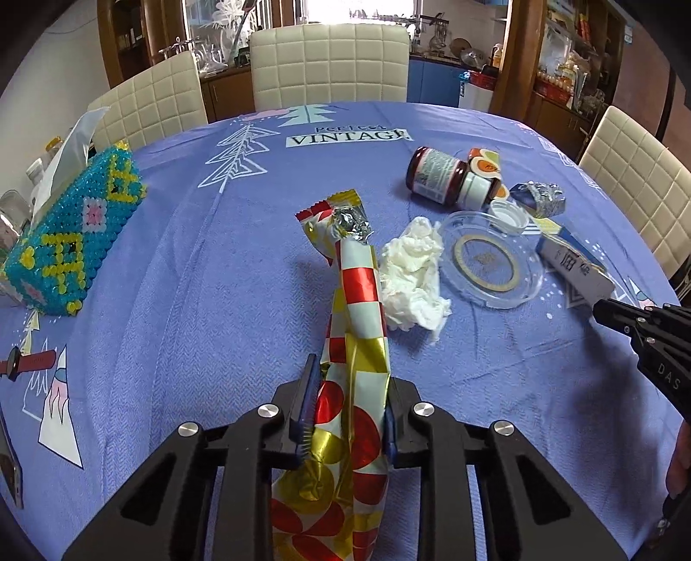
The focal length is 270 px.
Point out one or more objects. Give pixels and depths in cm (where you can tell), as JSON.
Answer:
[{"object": "crumpled white tissue", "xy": [415, 272], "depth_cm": 15.2}, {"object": "beaded tissue box", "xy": [74, 233]}, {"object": "blue tablecloth", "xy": [194, 281], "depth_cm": 17.1}]

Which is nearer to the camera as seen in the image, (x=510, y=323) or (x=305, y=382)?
(x=305, y=382)

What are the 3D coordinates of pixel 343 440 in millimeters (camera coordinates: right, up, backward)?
(-1, -52, -84)

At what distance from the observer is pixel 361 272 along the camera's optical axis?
0.095 metres

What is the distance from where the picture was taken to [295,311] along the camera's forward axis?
0.157 m

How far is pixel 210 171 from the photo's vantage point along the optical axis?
268 millimetres

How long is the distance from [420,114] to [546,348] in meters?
0.436

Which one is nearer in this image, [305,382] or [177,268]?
[305,382]

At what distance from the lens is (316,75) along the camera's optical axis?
1.587 ft

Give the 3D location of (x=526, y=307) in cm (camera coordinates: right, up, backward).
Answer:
(12.7, -1.0, -15.5)

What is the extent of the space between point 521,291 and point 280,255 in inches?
6.96

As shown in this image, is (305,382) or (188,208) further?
(188,208)

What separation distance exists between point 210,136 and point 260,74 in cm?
28.7

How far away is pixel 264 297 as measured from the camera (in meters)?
0.163

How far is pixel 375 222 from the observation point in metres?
0.203

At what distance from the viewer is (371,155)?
27.2 centimetres

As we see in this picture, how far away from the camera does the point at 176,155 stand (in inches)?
12.58

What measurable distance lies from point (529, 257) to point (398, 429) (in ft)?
0.627
